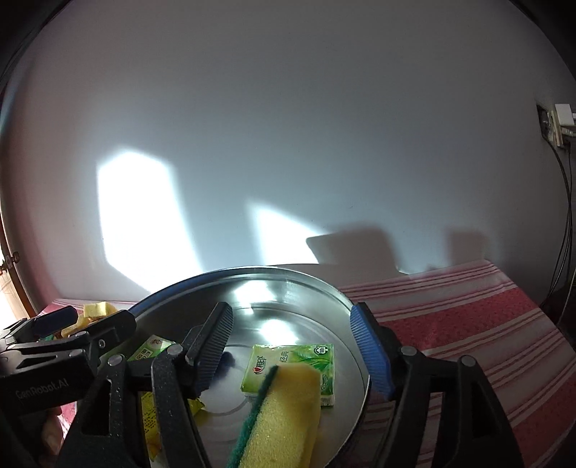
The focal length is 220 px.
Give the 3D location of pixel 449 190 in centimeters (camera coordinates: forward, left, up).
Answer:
(24.9, -22.5, 7.9)

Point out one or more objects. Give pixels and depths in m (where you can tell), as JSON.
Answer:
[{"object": "round steel bowl", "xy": [251, 271], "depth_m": 0.266}, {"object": "red striped tablecloth", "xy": [468, 324], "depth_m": 0.177}, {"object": "yellow-and-green sponge", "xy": [284, 413]}]

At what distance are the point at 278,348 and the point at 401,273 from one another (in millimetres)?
220

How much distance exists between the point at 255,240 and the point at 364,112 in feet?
0.724

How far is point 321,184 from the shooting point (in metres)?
0.264

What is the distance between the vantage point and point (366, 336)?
3.57 inches

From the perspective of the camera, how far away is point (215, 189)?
27.5cm

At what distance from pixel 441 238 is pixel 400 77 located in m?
0.235

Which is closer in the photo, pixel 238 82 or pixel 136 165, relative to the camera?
pixel 238 82

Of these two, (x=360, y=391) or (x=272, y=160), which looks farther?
(x=272, y=160)

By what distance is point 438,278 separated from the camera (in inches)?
10.45

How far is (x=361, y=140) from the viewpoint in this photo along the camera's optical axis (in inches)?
9.37

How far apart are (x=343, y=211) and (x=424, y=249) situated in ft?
0.460

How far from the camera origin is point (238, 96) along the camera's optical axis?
0.738 feet

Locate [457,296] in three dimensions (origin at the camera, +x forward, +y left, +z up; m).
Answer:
(0.221, -0.215, -0.064)

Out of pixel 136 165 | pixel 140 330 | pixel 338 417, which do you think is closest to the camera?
pixel 338 417

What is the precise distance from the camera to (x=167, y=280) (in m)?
0.340

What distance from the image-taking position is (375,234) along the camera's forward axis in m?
0.284
